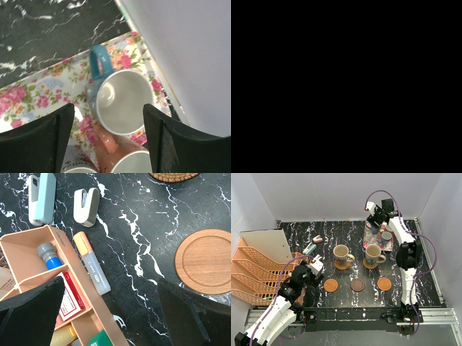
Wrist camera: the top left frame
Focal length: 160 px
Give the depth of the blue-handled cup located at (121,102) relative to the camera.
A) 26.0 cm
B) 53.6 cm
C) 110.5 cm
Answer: A)
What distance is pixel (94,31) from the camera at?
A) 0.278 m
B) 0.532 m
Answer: A)
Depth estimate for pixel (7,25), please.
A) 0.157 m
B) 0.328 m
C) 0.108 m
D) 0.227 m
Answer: D)
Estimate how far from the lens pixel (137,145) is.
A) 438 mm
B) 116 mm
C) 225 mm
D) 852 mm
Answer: C)
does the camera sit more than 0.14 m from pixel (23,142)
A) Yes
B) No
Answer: B)
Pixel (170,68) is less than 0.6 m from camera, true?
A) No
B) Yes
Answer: B)
